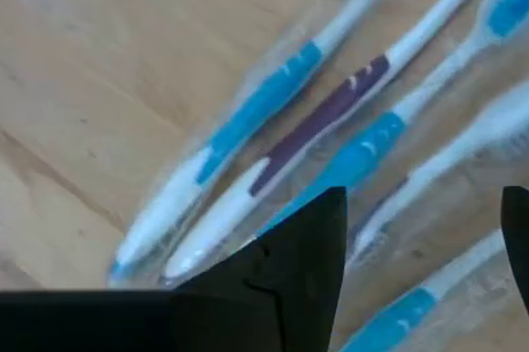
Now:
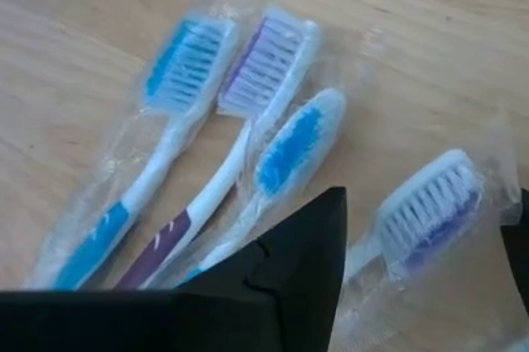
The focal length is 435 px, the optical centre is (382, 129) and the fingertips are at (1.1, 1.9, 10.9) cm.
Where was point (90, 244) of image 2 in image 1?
[285, 77]
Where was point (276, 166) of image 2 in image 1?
[508, 8]
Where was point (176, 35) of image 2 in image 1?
out of view
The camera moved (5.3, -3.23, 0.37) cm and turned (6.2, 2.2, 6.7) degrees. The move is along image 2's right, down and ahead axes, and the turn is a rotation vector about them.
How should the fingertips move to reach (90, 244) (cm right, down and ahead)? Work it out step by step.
In image 1: (285, 77)
Lens distortion: small
Without the rotation = (285, 77) rotated by (-6.2, -2.2, -6.7) degrees = (265, 137)
Shift in x = 265 - 90 = 175 px
Pixels from centre = 265 - 382 = -117 px
Depth = (focal length · move right - pixels from centre · move ahead) / shift = (435 · 5.3 - (-117) · 0.37) / 175 = (2305.5 - (-43.29)) / 175 = 2348.79 / 175 = 13.4 cm
Right of the camera = (x - centre x) · depth / focal length = (90 - 382) · 13.4 / 435 = -9.0 cm
Down from the camera = (y - centre y) · depth / focal length = (244 - 129) · 13.4 / 435 = 3.5 cm
Offset = (right, down, depth) - fingertips = (-9.0, 3.5, 13.4) - (1.1, 1.9, 10.9) = (-10.1, 1.6, 2.5) cm
Between the fingers? no
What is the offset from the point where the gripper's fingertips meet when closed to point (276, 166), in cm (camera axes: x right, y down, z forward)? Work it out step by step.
In image 1: (508, 8)
Lens distortion: small
Without the rotation = (508, 8) rotated by (-6.2, -2.2, -6.7) degrees = (475, 46)
Shift in x = 475 - 276 = 199 px
Pixels from centre = 475 - 382 = 93 px
Depth = (focal length · move right - pixels from centre · move ahead) / shift = (435 · 5.3 - 93 · 0.37) / 199 = (2305.5 - 34.41) / 199 = 2271.09 / 199 = 11.4 cm
Right of the camera = (x - centre x) · depth / focal length = (276 - 382) · 11.4 / 435 = -2.8 cm
Down from the camera = (y - centre y) · depth / focal length = (166 - 129) · 11.4 / 435 = 1.0 cm
Offset = (right, down, depth) - fingertips = (-2.8, 1.0, 11.4) - (1.1, 1.9, 10.9) = (-3.9, -0.9, 0.5) cm
Between the fingers? maybe
